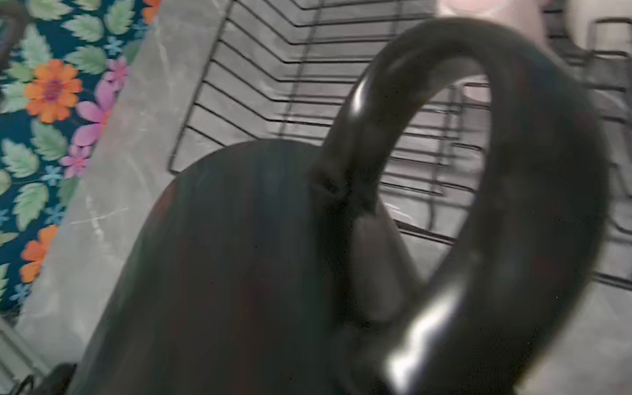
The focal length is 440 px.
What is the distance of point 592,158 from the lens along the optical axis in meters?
0.05

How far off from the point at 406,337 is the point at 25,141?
2.687ft

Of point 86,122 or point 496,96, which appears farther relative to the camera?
point 86,122

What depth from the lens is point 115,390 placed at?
63mm

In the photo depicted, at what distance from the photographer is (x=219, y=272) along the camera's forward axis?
0.253 ft

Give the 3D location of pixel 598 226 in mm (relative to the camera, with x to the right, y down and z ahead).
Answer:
(28, 2, 48)

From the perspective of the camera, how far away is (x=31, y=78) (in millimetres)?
676

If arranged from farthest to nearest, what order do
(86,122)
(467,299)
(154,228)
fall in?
(86,122)
(154,228)
(467,299)

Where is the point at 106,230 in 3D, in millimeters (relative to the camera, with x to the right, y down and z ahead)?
(-315, 45, 644)

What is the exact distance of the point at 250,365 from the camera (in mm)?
64

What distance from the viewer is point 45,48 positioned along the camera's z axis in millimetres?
683

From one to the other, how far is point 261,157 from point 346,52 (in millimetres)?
459

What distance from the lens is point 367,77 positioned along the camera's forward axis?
9.4 cm

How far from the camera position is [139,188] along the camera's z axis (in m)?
0.64

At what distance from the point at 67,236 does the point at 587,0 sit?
0.72 meters

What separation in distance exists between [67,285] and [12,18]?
1.572 feet

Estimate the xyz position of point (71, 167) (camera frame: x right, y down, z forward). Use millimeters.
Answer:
(-453, -53, 771)

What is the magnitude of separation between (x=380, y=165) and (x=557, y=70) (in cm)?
5.3

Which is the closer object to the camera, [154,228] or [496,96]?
[496,96]

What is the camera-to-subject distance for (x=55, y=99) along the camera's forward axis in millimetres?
718

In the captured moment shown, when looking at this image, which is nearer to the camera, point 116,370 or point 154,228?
point 116,370

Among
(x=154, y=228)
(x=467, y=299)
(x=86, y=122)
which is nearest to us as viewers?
(x=467, y=299)

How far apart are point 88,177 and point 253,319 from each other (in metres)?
0.73
